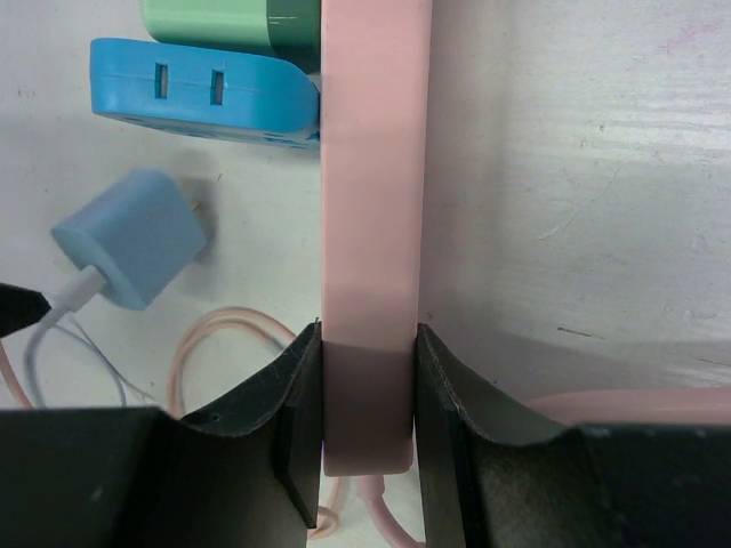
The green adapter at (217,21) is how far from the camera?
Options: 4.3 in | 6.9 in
4.3 in
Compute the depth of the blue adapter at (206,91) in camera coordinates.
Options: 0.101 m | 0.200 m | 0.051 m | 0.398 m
0.101 m
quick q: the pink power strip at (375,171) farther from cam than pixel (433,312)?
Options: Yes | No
No
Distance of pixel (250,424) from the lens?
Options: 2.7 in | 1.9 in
2.7 in
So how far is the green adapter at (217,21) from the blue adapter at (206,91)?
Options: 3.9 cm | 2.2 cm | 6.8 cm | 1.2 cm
2.2 cm
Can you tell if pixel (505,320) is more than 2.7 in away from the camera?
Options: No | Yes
Yes
